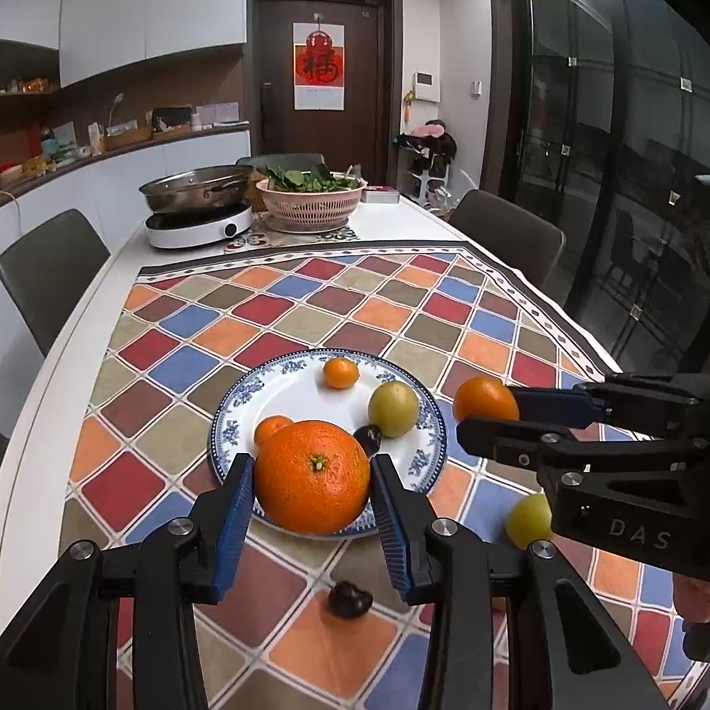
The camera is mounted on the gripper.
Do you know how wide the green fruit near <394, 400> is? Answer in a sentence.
It's about 4.7 cm across.

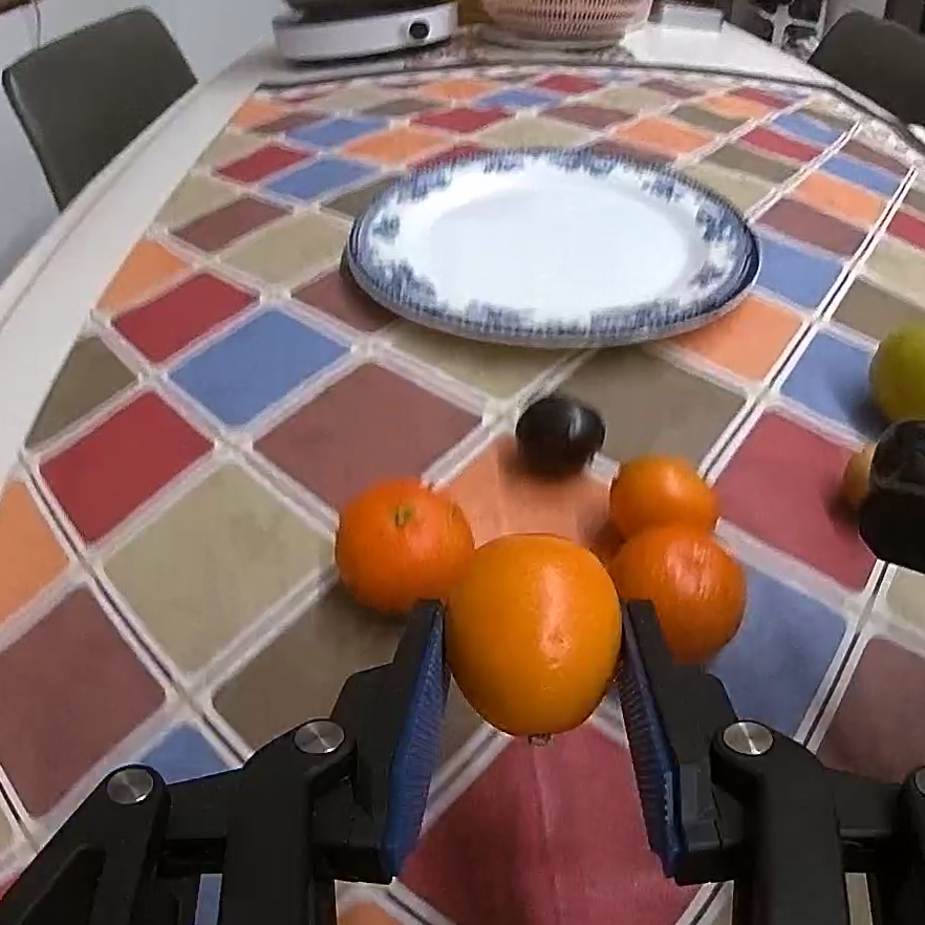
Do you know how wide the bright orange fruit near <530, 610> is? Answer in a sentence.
It's about 2.9 cm across.

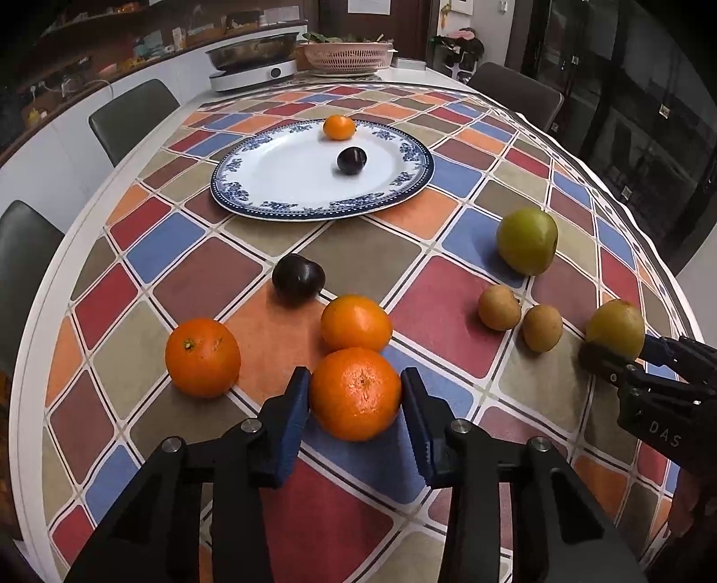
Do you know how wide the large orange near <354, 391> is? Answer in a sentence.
It's about 3.6 cm across.

